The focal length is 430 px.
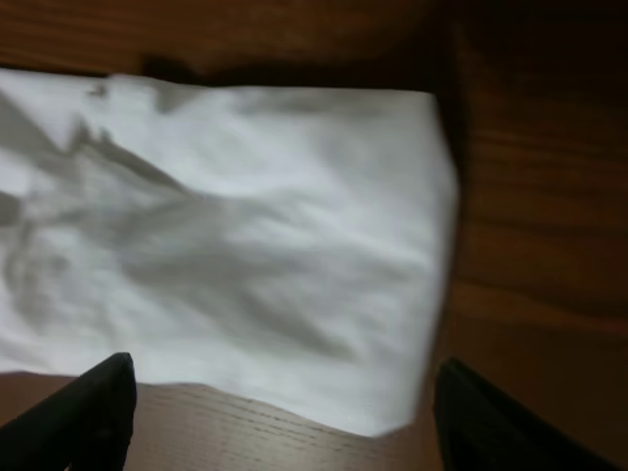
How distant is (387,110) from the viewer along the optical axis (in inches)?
6.93

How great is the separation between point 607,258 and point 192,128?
195 millimetres

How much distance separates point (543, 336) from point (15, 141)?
27.9cm

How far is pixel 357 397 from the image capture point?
204 mm

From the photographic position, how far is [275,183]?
19.1 centimetres

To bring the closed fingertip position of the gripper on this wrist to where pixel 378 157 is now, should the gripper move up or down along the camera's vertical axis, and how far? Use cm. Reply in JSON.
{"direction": "up", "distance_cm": 6.7}

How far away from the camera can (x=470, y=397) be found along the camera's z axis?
7.9 cm

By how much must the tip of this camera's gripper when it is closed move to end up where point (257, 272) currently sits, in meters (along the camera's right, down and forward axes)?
(-0.021, -0.017, 0.107)

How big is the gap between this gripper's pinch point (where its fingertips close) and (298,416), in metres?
0.156

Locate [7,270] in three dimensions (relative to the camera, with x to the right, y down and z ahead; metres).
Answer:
(-0.163, 0.019, 0.214)

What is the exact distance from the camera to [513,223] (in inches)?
7.80

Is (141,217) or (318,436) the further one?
(318,436)

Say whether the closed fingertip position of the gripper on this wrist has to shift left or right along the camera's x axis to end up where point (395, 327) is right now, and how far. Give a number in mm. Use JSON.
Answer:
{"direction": "right", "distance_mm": 44}

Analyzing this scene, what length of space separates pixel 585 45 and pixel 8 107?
0.267 meters

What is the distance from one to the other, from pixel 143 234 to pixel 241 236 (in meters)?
0.050

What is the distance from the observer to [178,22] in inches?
7.62

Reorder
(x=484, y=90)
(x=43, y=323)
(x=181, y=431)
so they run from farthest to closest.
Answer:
(x=181, y=431) > (x=43, y=323) > (x=484, y=90)

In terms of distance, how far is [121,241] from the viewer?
0.675 feet

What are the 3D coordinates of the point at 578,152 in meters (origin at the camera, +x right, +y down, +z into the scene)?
(0.113, -0.036, 0.188)

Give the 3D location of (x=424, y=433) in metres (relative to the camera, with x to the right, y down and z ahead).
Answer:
(0.058, 0.105, 0.229)

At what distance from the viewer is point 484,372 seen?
21.6 cm

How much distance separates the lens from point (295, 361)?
0.203 metres

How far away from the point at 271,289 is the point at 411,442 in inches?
4.56

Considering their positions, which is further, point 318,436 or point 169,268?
point 318,436

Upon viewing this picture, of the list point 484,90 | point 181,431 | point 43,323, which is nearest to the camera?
point 484,90

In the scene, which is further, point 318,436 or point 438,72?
point 318,436

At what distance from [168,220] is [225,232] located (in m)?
0.030
